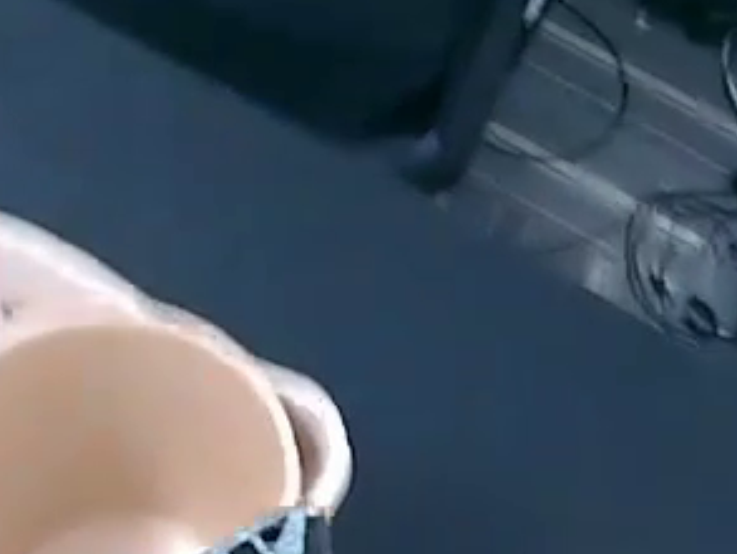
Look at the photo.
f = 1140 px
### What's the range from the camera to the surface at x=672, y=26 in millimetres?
1562

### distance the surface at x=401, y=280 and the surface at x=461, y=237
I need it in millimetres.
34

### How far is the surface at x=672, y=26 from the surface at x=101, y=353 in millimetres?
1429

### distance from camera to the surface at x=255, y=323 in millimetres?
417

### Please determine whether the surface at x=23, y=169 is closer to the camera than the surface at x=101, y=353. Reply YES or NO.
NO.

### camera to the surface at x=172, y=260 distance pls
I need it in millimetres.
423

